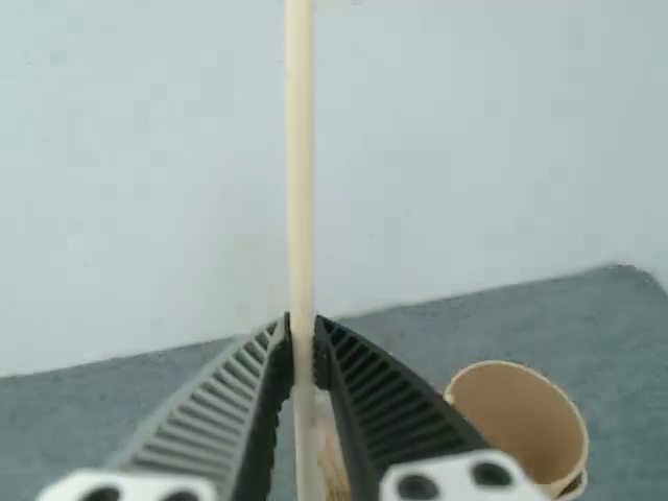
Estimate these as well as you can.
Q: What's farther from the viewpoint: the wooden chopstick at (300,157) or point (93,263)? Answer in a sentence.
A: Comparing how far the wooden chopstick at (300,157) and point (93,263) are from the camera, the farther is point (93,263).
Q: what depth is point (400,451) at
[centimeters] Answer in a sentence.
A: Point (400,451) lies at roughly 7.5 cm from the camera.
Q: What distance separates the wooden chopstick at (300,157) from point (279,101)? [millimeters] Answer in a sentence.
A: From the wooden chopstick at (300,157) to point (279,101) it is 295 mm.
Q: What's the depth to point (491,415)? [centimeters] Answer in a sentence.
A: Along the camera's viewing axis, point (491,415) is 29.4 cm out.
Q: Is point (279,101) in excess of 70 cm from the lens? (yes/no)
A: no
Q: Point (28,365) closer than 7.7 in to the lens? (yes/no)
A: no
